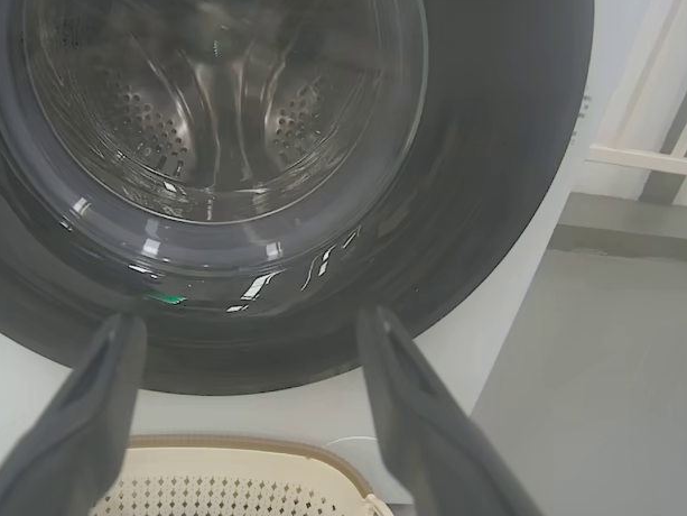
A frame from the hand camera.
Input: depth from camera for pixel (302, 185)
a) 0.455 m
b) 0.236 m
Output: a
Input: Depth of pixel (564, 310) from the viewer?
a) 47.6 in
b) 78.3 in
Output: a
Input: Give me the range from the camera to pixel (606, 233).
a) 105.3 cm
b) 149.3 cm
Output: b
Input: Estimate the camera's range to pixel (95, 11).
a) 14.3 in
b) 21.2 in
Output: a
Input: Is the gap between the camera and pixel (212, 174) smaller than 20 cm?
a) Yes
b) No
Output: b
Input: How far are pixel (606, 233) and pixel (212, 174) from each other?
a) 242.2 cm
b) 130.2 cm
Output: b
